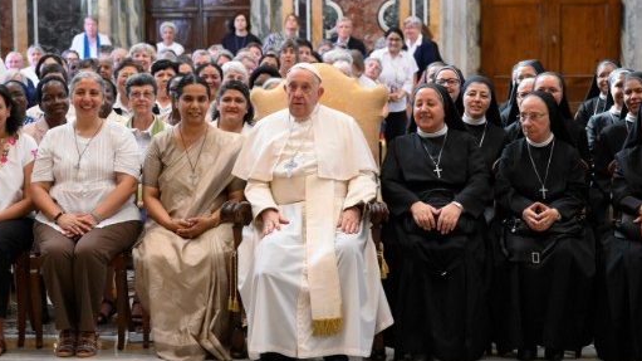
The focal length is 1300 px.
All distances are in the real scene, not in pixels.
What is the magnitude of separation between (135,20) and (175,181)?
331 inches

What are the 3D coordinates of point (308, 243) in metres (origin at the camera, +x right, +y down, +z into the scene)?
(-0.05, 0.27, 5.62)

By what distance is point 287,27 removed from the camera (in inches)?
495

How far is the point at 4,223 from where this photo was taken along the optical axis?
5939mm

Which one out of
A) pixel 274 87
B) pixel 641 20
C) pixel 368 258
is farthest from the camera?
pixel 641 20

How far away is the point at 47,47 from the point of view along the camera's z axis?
13825 mm

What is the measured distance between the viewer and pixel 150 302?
5.83 meters

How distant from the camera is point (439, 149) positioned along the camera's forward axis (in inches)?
235

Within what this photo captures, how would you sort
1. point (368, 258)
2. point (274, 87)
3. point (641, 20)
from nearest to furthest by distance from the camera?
point (368, 258), point (274, 87), point (641, 20)

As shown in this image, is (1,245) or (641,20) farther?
(641,20)

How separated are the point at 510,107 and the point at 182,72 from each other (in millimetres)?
2347

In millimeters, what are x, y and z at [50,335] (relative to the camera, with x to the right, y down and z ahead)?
(-1312, 751, 6241)

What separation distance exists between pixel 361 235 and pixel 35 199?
154 centimetres

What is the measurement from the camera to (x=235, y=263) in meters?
5.76

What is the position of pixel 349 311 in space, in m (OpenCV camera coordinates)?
(0.12, 0.55, 5.49)

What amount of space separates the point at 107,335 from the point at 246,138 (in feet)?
3.96

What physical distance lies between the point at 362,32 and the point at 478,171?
781cm

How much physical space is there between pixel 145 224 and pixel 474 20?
26.9ft

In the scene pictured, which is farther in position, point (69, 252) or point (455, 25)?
point (455, 25)

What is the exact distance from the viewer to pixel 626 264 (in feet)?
18.6

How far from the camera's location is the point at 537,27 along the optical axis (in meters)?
13.9

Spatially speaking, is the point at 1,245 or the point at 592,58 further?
the point at 592,58

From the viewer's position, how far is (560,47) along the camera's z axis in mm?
13926
